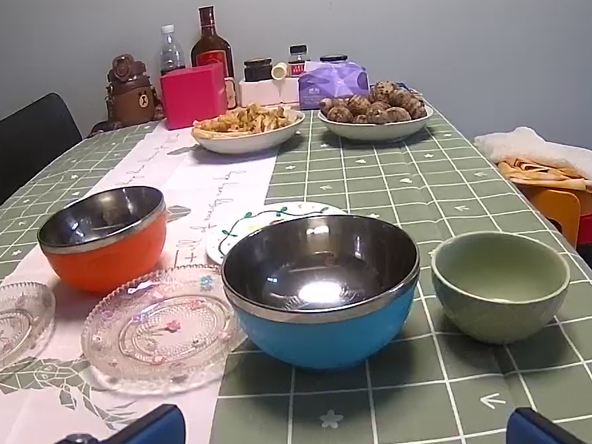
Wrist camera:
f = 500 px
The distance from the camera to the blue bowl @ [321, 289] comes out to 35 centimeters.
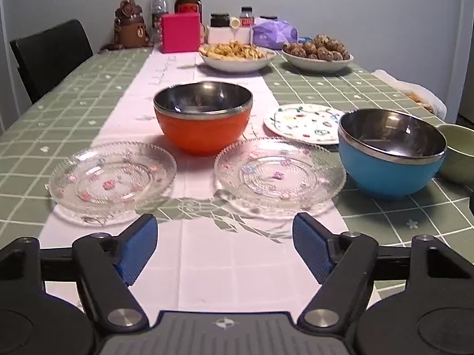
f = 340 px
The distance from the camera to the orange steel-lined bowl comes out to 37 centimeters.
